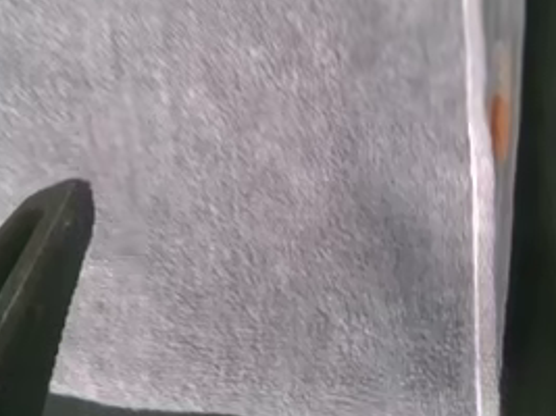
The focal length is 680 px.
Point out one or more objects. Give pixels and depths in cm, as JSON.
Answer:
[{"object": "grey towel", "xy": [134, 127], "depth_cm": 20.8}]

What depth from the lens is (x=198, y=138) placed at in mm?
204

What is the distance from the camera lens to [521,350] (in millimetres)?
201

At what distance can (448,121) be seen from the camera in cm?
18.8

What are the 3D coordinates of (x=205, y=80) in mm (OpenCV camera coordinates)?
(-21, -37, 199)

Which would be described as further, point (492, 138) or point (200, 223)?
point (200, 223)

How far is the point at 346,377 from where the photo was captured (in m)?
0.21

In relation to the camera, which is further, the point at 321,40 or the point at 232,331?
the point at 232,331

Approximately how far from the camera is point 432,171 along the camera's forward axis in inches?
7.55

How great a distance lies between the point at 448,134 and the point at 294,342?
0.08 meters

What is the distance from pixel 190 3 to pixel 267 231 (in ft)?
0.23

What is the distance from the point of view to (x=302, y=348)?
21.1 cm

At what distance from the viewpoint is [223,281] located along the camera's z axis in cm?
21.2

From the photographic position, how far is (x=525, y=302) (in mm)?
198

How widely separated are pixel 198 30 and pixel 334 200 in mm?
63

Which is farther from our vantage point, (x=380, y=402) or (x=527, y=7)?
(x=380, y=402)

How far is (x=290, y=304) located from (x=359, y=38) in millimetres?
81

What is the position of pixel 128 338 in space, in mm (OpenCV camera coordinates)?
(-51, 44, 227)
